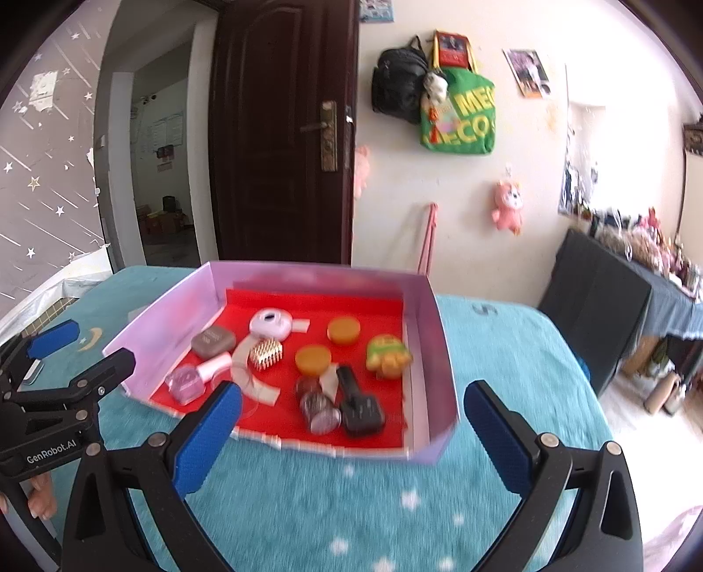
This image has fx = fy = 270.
[INFO] d(the spot at pixel [329, 271], the spot at pixel [408, 261]) (cm): 103.0
[INFO] camera depth of the spot at pixel [546, 405] (cm): 21.9
[INFO] the spot at pixel [278, 251] depth (cm): 115.4
[INFO] depth at the spot at pixel [408, 261] (cm): 130.8
[INFO] depth of the spot at pixel [329, 271] (cm): 34.0
[INFO] the spot at pixel [454, 158] distance to camera (cm): 101.3
